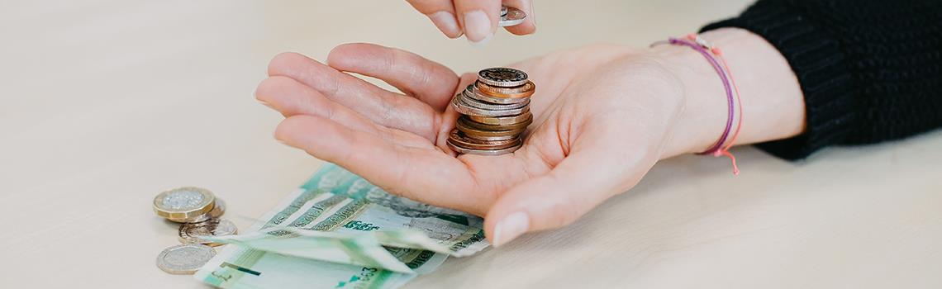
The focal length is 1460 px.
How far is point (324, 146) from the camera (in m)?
0.41
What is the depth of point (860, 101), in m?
0.54
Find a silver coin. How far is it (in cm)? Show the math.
Pixel: (482, 112)
Edges: (451, 105), (529, 110)
Size in the image = √((529 − 451)² + (110 − 105)²) = 78 px
Actual size ≈ 2.5 cm
Distance from the camera = focal length × actual size / size in the image = 1460 × 2.5 / 78 = 46.8 cm
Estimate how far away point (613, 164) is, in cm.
42.6
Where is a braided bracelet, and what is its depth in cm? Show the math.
Pixel: (726, 85)
Edges: (698, 35), (738, 173)
Size in the image = √((738 − 698)² + (173 − 35)²) = 144 px
Actual size ≈ 5.2 cm
Distance from the camera = focal length × actual size / size in the image = 1460 × 5.2 / 144 = 52.7 cm
